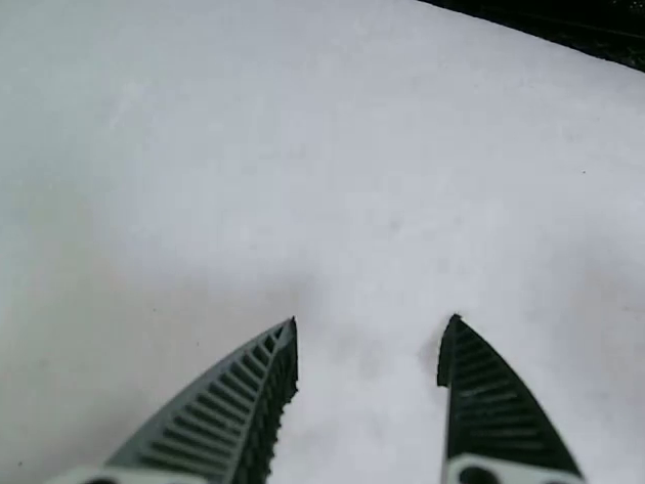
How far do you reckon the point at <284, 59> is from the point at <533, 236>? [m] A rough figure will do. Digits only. 0.16
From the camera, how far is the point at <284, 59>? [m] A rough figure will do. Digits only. 0.26
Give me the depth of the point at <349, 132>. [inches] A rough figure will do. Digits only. 10
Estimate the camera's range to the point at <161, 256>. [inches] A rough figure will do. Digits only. 8
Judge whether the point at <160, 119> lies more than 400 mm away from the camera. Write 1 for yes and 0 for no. 0
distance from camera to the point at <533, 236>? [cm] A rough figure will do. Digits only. 22
